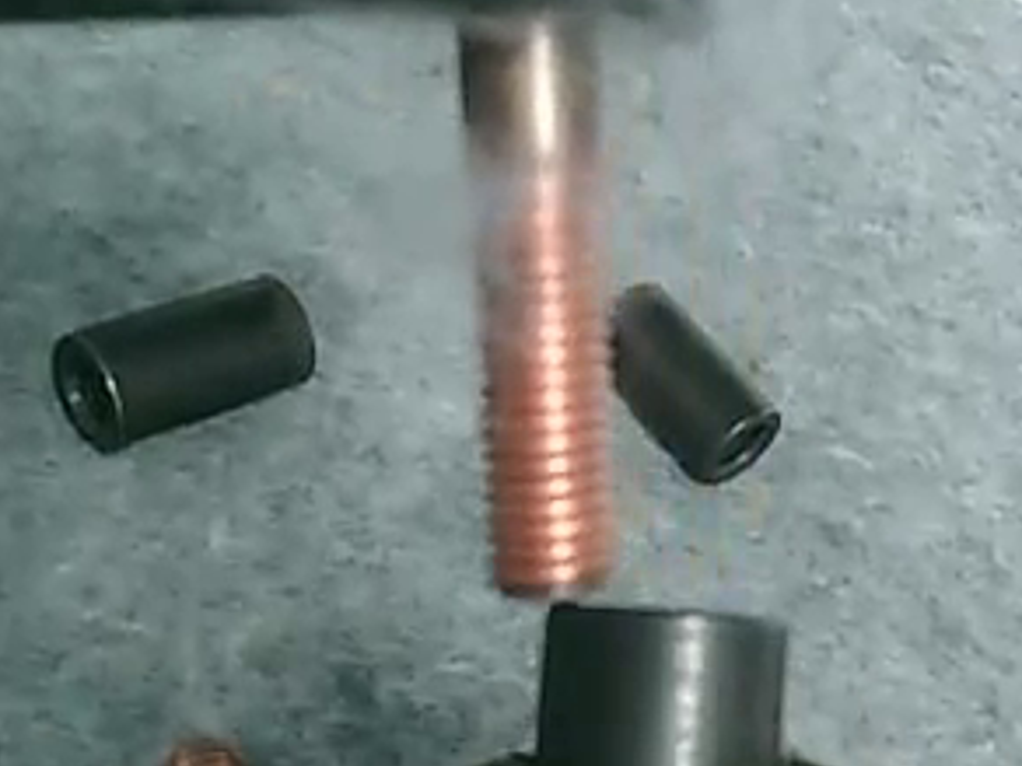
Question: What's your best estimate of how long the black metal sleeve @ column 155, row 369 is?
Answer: Approximately 1.5 inches.

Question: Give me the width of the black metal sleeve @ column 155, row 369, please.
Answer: Around 0.7 inches, I'd say.

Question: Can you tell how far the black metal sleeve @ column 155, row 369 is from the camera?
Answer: 8.9 inches or so.

